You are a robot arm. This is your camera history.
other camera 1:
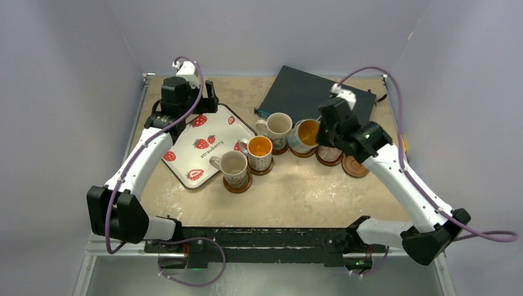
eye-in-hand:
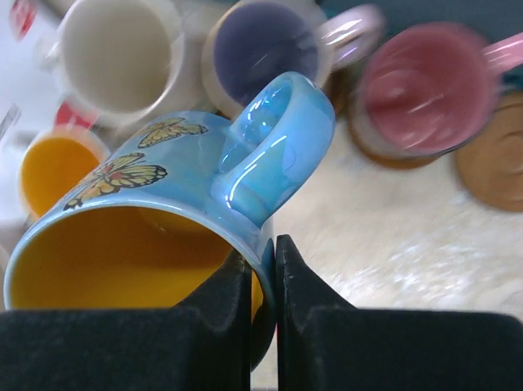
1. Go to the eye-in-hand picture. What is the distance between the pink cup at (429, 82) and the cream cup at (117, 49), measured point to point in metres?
about 0.262 meters
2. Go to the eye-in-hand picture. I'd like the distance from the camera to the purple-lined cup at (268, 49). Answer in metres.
about 0.310 meters
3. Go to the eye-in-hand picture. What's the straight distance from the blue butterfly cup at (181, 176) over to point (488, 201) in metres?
about 0.329 meters
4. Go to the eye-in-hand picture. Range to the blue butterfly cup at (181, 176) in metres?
about 0.115 meters
